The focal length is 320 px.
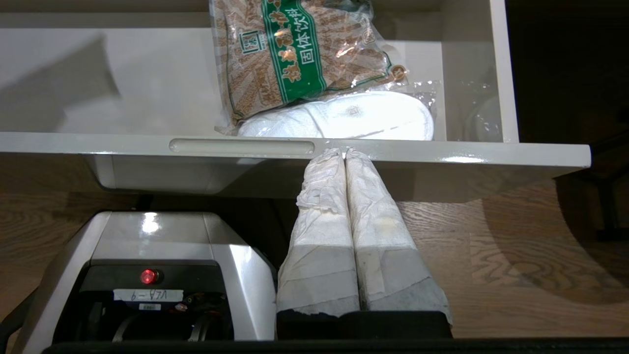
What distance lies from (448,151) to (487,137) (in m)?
0.074

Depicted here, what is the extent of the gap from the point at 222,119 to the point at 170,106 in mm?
81

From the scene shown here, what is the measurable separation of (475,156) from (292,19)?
0.260 m

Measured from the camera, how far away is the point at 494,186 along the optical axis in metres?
0.308

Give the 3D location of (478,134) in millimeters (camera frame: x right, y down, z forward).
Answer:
(156, -44, 319)

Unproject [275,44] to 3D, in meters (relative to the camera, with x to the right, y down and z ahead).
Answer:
(-0.055, -0.160, 0.377)

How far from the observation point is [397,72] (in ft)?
1.337

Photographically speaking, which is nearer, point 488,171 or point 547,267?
point 488,171

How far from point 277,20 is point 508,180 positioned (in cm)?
29.9

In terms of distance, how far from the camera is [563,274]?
0.712 metres

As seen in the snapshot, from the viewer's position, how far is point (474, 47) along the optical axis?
31.8 cm

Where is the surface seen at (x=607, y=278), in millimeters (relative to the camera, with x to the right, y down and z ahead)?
(627, 219, 707)

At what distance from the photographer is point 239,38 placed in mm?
375

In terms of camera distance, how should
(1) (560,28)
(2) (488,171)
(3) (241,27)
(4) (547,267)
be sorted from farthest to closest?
(1) (560,28) > (4) (547,267) > (3) (241,27) > (2) (488,171)

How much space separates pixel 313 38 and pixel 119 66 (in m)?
0.293

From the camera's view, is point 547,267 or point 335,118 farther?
point 547,267

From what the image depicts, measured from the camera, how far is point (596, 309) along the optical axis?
0.694 metres

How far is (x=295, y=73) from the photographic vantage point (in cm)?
39.0

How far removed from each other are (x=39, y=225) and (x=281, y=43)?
861mm

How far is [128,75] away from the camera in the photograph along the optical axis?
0.451 m

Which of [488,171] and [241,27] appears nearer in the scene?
[488,171]

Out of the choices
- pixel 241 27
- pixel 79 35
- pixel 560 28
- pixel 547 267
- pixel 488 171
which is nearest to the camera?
pixel 488 171

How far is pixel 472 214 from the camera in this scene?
0.751 meters
